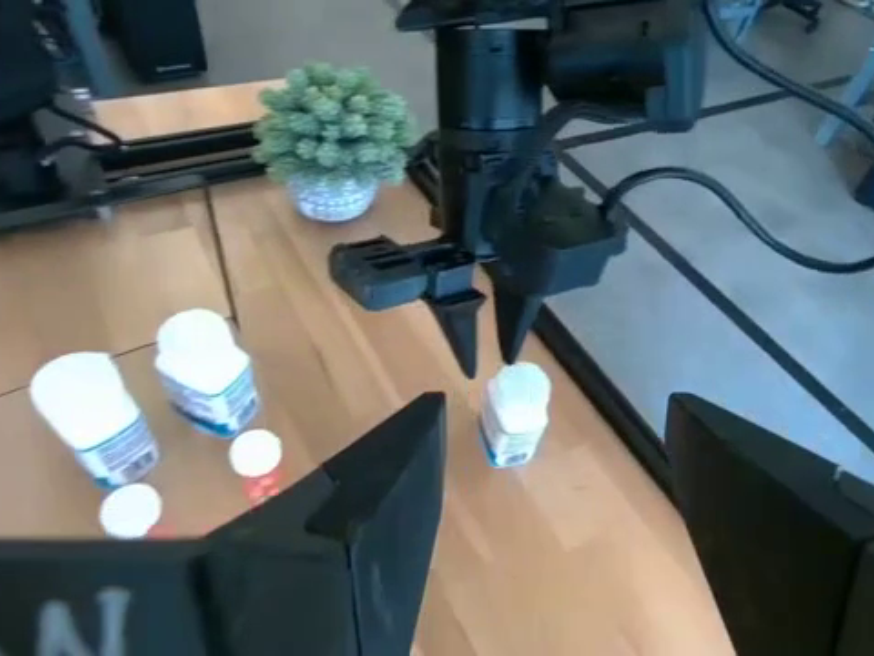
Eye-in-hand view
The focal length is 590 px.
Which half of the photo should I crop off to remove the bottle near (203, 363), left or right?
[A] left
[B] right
A
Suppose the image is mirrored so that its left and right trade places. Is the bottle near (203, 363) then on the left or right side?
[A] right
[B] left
A
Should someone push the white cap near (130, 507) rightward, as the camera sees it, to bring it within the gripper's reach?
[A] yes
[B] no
A
